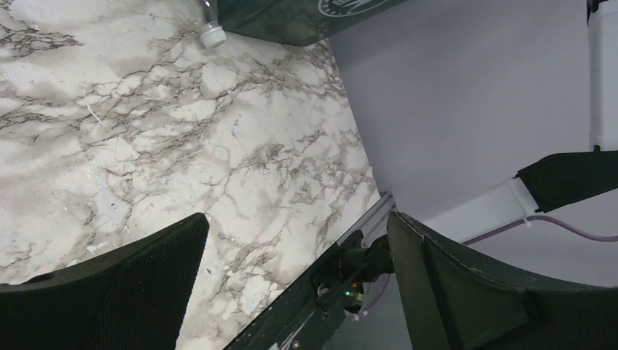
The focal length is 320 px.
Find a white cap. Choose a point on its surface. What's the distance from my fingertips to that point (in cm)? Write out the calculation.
Where the fingertips would meet: pixel (296, 218), depth ~ 14.9 cm
White cap: pixel (213, 36), depth ~ 41.9 cm
Ahead = object depth - fingertip depth = 41.9 - 14.9 = 27.0 cm
Right of the fingertips ~ -12.5 cm
Down from the fingertips ~ -20.8 cm
Total distance = sqrt(ahead**2 + right**2 + down**2) = sqrt(27.0**2 + (-12.5)**2 + (-20.8)**2) = 36.3 cm
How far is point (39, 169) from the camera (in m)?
0.278
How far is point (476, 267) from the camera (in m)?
0.082
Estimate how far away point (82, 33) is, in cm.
32.8
